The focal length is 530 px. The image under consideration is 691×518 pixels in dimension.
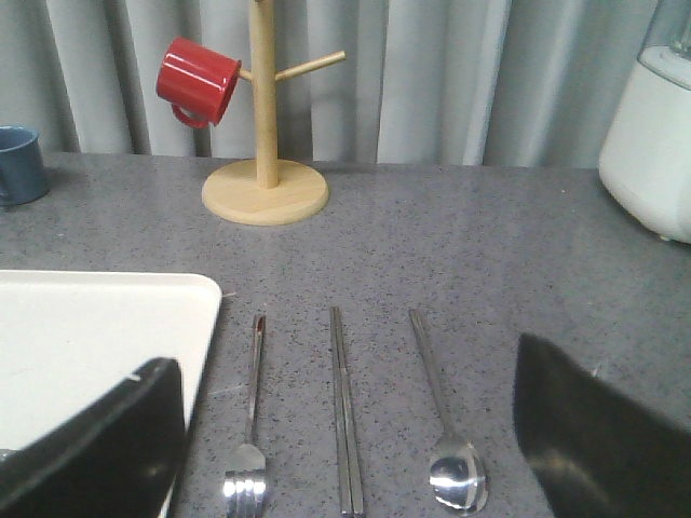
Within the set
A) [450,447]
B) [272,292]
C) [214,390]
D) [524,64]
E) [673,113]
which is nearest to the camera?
[450,447]

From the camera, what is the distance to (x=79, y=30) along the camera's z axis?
0.633 m

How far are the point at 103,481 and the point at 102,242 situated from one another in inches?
19.96

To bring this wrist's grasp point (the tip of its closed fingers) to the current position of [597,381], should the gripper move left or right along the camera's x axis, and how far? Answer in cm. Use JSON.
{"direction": "right", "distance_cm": 4.2}

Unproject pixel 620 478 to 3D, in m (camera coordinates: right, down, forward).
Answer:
(0.039, 0.033, 0.076)

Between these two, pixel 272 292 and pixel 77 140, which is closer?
pixel 272 292

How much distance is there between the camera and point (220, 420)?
370 mm

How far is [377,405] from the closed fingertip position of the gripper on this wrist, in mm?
283

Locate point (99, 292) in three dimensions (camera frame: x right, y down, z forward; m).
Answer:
(-0.213, 0.041, 0.470)

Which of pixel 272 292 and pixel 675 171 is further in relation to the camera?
pixel 675 171

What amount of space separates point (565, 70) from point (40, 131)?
26.97 inches

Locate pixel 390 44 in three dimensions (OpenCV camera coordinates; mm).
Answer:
(58, -244, 647)

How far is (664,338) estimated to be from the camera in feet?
1.505

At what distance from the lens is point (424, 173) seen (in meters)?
0.707

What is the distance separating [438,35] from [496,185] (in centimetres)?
19.8

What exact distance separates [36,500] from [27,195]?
623 mm

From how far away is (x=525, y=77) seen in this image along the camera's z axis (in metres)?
0.695

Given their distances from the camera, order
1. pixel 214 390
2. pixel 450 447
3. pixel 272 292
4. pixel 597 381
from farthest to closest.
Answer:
pixel 272 292 > pixel 214 390 > pixel 450 447 > pixel 597 381

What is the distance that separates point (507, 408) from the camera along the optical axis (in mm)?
390

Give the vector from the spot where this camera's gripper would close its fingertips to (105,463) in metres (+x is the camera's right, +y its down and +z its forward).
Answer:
(-0.038, 0.000, -0.036)

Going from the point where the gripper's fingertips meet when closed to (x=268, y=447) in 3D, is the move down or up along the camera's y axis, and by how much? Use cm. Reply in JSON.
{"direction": "down", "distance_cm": 10.1}

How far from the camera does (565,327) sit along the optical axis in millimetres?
465

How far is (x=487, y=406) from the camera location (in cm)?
39.1

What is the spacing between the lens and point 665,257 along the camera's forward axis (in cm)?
56.2

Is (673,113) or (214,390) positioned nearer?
(214,390)

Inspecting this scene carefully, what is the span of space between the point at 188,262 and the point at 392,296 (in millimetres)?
200

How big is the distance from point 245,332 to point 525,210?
37.1 cm
